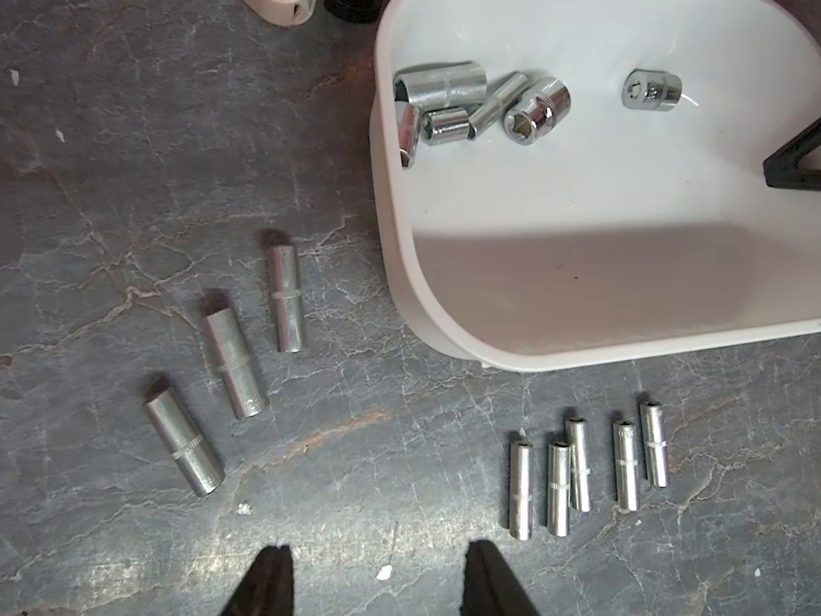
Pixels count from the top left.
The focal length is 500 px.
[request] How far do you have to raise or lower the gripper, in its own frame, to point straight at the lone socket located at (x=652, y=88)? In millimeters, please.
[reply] Go 50 mm up.
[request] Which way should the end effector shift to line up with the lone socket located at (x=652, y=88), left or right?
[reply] That's right.
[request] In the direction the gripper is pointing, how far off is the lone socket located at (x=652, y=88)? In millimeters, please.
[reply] 246 mm forward.
